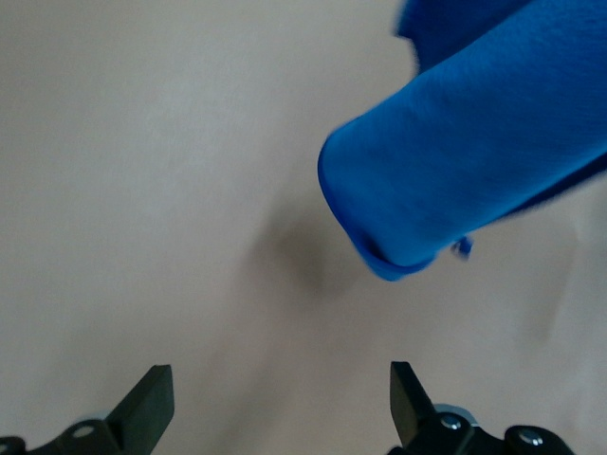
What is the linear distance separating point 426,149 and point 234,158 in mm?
228

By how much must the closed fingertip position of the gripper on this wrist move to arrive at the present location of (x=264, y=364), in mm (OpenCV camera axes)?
(-31, 68, 195)

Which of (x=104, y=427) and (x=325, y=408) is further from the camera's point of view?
(x=325, y=408)

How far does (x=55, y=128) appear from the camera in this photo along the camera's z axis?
1.014 ft

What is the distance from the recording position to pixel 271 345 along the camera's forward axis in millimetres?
365

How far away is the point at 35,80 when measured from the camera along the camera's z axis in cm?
30.7

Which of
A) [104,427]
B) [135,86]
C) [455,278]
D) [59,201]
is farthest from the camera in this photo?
[455,278]

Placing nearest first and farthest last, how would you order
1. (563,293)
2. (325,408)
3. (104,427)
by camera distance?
(104,427) → (325,408) → (563,293)

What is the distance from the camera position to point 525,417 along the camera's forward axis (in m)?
0.495

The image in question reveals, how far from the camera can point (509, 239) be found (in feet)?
1.692

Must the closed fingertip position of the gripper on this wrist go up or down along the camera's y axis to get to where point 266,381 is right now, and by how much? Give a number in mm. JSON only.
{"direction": "down", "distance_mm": 85}

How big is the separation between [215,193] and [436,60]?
0.755ft

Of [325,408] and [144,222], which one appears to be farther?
[325,408]

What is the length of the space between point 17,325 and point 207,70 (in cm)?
27.9

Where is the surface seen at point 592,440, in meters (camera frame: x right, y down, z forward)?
(0.425, 0.310, 0.545)

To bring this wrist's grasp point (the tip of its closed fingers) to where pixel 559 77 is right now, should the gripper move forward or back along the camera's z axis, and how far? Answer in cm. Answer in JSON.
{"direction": "back", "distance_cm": 2.5}

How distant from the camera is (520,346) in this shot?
503 mm

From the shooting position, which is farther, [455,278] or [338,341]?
[455,278]

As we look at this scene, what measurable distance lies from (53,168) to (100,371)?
17.4cm

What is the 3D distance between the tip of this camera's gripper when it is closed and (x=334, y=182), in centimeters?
12.3

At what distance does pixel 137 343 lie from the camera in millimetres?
318

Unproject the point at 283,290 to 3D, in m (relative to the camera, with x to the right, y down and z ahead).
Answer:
(-0.024, 0.060, 0.375)

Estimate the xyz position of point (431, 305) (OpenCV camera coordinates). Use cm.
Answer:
(15.3, 9.1, 44.9)

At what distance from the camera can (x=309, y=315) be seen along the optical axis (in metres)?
0.384

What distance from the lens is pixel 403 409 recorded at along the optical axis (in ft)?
0.417

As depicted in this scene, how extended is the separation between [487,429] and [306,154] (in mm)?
413
